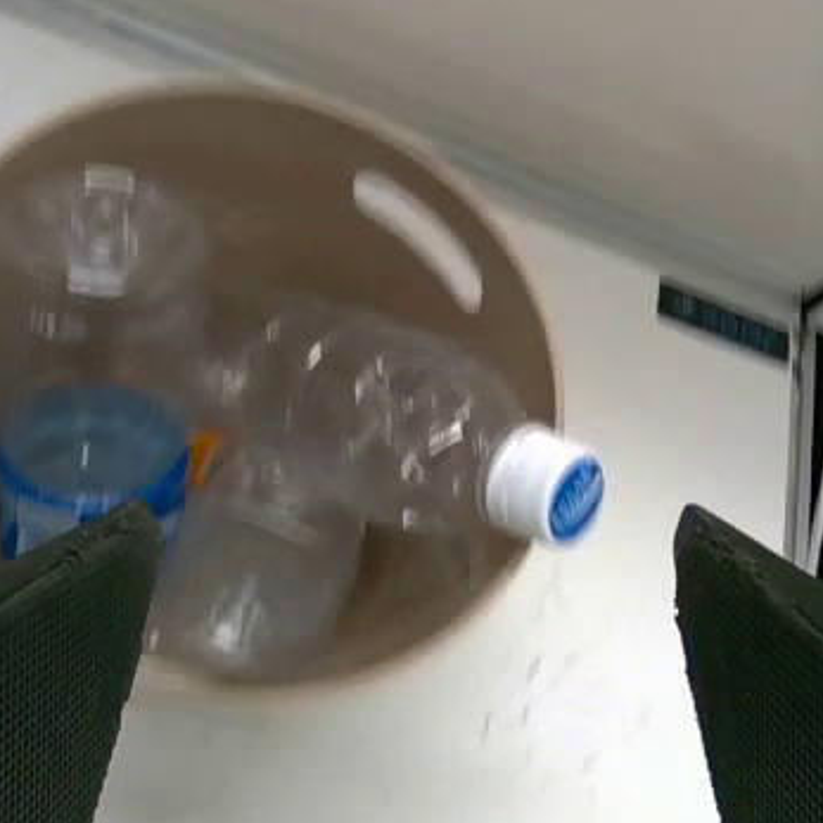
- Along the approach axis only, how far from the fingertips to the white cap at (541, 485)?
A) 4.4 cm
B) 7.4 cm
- B
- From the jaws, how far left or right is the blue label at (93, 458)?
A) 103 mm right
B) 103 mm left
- B
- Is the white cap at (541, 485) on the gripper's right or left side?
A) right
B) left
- A
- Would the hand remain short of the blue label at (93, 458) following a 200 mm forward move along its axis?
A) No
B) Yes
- A
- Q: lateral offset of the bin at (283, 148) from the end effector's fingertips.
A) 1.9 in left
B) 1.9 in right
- A
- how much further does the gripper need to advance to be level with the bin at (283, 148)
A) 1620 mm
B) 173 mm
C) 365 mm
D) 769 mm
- B
